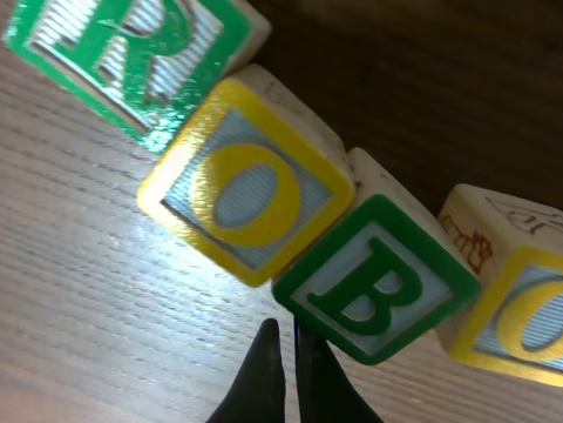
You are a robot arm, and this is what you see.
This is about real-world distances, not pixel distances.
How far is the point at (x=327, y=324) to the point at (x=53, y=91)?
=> roughly 8.4 centimetres
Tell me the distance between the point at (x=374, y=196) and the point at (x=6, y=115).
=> roughly 9.3 centimetres
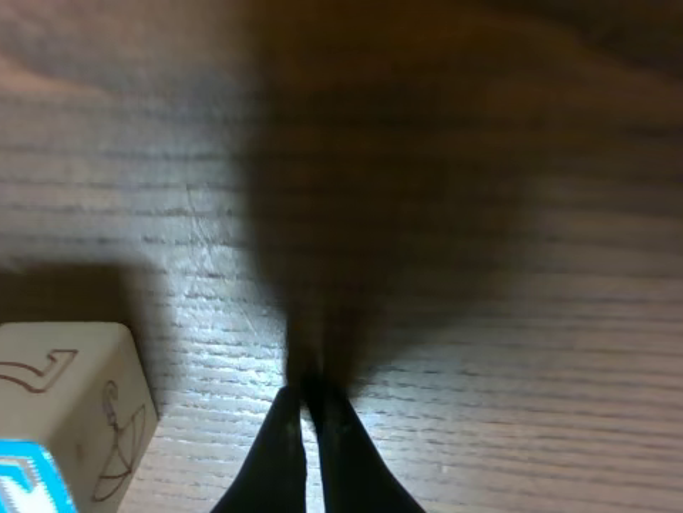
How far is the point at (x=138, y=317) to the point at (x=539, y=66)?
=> roughly 8.1 centimetres
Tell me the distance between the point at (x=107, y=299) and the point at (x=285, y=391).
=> roughly 3.9 centimetres
